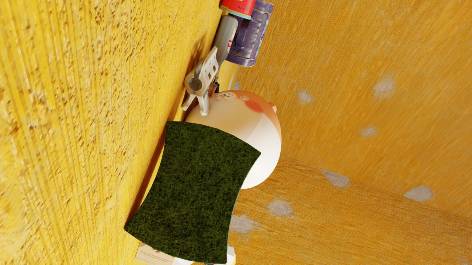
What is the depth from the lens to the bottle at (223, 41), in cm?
92.9
